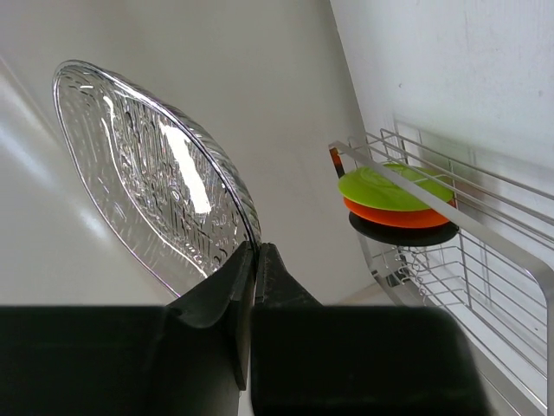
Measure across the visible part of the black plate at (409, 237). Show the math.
Actual size ≈ 12.8 cm
Opposite edges: (353, 227), (453, 236)
Apparent size = √((453 − 353)² + (236 − 227)²) = 100 px
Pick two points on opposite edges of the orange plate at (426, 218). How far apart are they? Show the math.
Actual size ≈ 12.0 cm
Opposite edges: (349, 209), (447, 222)
Apparent size = √((447 − 349)² + (222 − 209)²) = 99 px
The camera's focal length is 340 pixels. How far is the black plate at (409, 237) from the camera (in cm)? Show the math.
Depth = focal length × actual size / apparent size = 340 × 12.8 / 100 = 43.5 cm
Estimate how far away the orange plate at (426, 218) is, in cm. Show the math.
Depth = focal length × actual size / apparent size = 340 × 12.0 / 99 = 41.2 cm
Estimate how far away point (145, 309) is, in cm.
3.4
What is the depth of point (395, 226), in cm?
41.9
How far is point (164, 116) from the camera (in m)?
0.151
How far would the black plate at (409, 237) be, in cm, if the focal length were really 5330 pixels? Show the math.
Depth = focal length × actual size / apparent size = 5330 × 12.8 / 100 = 682.2 cm
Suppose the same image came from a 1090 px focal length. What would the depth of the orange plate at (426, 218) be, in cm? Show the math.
Depth = focal length × actual size / apparent size = 1090 × 12.0 / 99 = 132.1 cm
